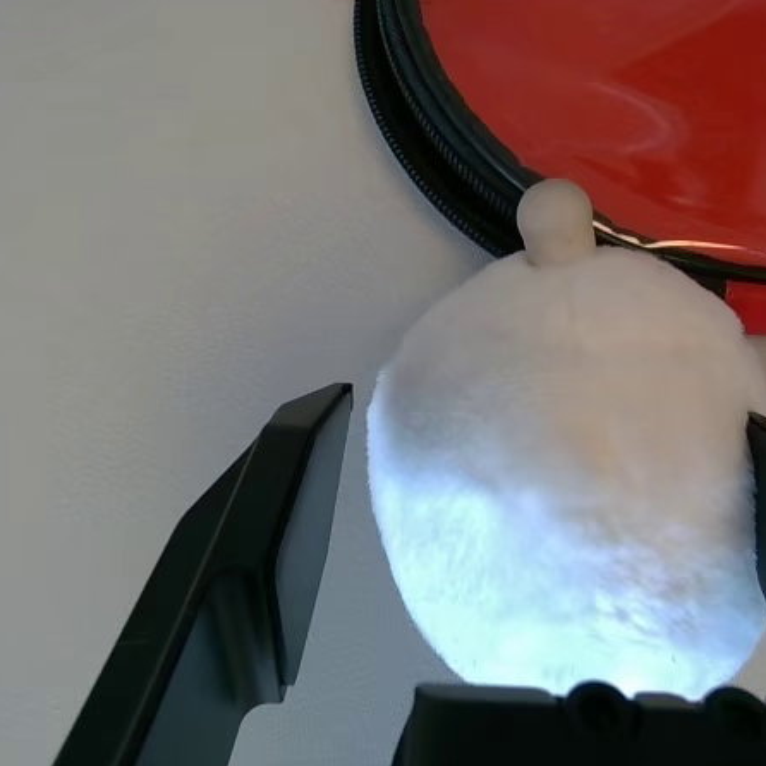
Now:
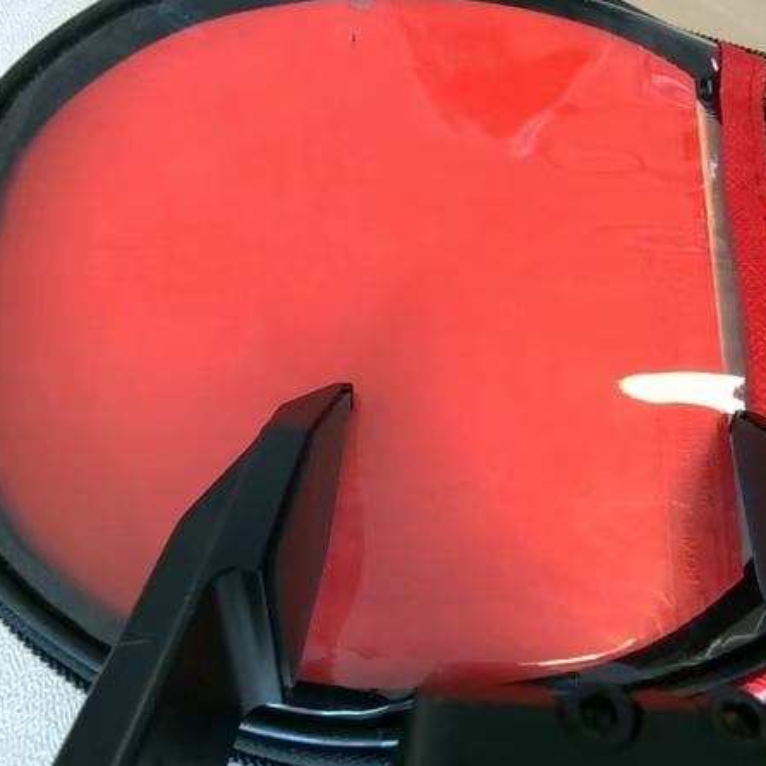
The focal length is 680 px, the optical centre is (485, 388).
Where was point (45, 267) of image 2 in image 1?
out of view
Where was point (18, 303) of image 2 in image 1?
out of view
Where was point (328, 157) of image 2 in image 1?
out of view
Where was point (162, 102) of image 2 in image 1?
out of view
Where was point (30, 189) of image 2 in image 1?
out of view
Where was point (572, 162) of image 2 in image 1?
out of view
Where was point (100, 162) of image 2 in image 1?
out of view
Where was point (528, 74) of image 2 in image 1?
out of view
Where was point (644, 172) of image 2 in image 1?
out of view
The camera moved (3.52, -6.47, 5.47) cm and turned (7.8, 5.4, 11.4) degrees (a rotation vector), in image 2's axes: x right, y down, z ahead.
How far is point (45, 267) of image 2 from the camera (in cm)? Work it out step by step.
Match in image 1: out of view, so can't triangulate
Estimated depth ≈ 14.4 cm
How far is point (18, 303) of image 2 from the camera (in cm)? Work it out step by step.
Match in image 1: out of view, so can't triangulate
Estimated depth ≈ 14.1 cm
